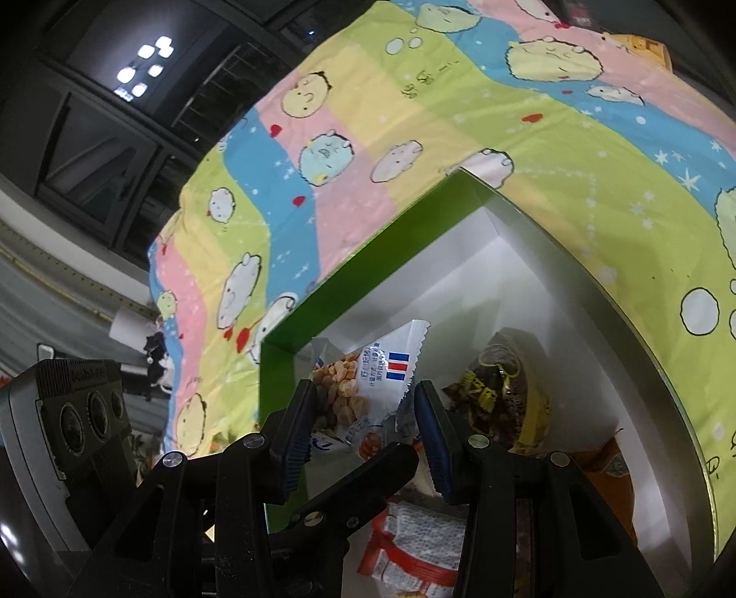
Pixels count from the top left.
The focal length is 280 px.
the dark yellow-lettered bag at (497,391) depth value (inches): 4
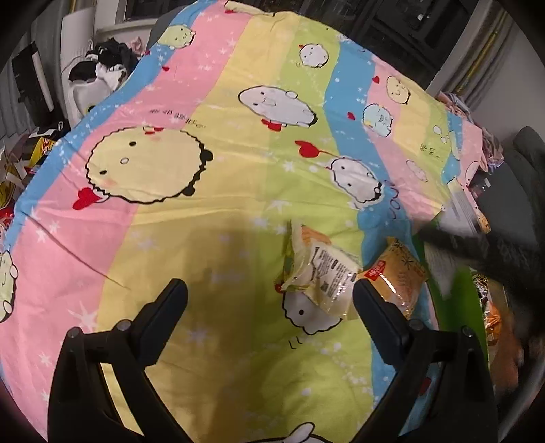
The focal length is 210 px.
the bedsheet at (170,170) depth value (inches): 8
